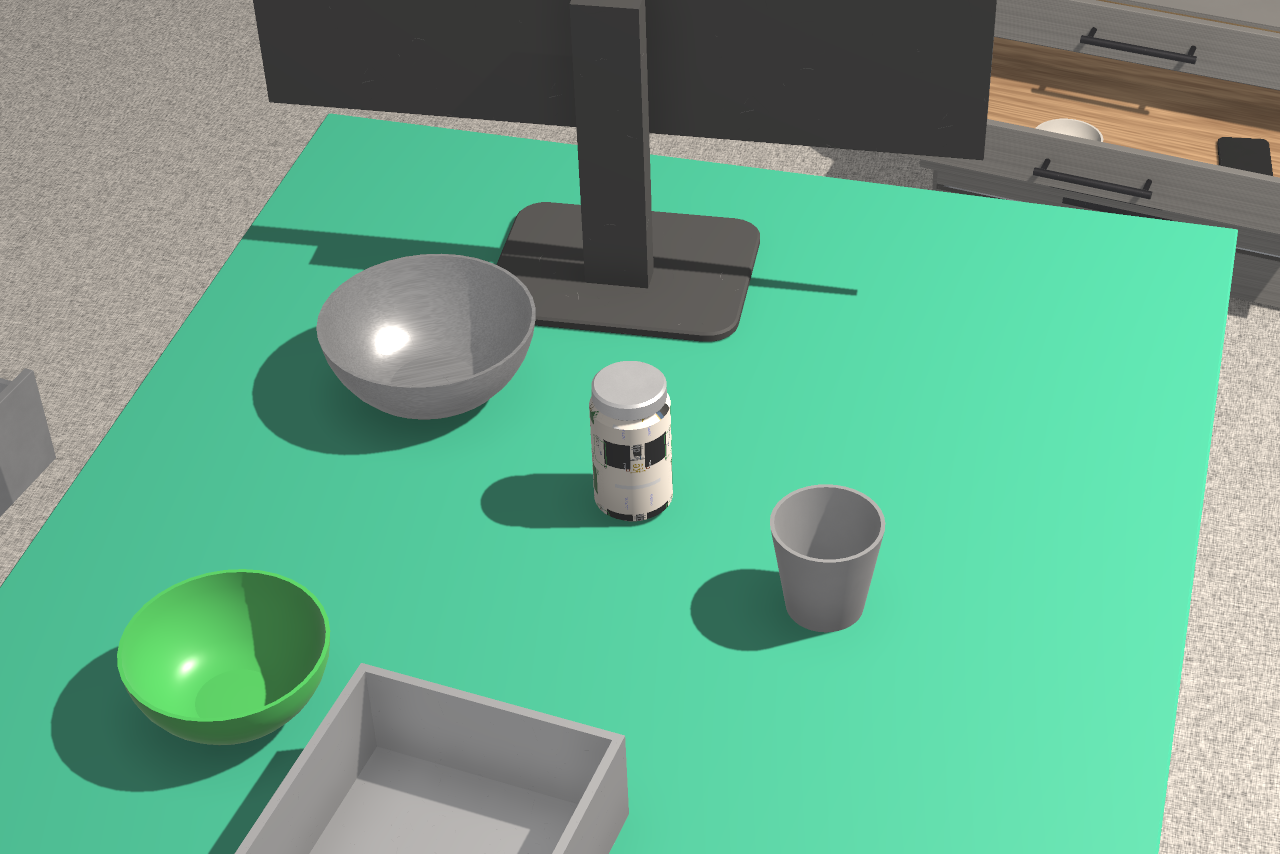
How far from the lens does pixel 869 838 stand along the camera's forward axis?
4.853 ft

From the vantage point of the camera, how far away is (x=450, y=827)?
149.3 centimetres

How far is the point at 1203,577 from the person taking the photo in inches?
111.43

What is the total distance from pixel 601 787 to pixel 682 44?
25.60 inches

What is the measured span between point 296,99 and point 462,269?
0.206 m

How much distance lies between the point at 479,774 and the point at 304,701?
12.9cm

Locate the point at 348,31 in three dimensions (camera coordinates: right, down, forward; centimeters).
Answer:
(-23.8, -32.3, 184.9)

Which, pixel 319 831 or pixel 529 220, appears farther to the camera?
pixel 529 220

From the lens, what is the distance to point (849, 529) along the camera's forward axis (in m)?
1.634

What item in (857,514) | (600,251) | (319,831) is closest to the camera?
(319,831)

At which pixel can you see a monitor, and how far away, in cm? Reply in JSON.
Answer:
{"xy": [636, 91], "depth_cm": 180.2}

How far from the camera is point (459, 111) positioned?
1.879 meters

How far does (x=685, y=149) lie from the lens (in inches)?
141.85

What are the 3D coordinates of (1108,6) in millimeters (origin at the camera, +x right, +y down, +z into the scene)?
(632, -567, 3050)

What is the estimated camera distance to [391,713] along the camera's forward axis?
59.82 inches

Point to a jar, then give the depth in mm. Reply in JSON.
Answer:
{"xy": [631, 441], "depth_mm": 1660}

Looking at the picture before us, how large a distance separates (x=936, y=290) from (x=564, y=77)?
0.368m

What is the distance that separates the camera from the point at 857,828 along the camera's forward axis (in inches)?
58.50

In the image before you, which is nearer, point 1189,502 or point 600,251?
point 1189,502
